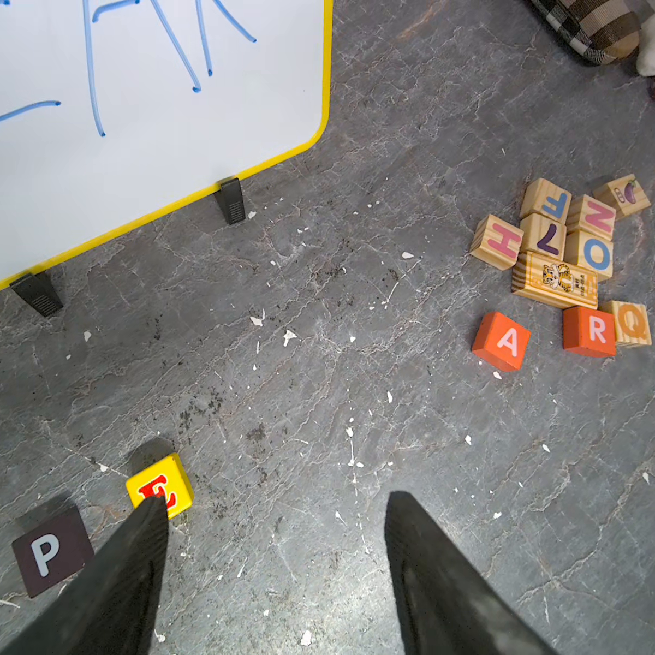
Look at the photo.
the yellow block at column 164, row 478 lateral side: Left
fingertip plane to the yellow block at column 164, row 478: 8.4 cm
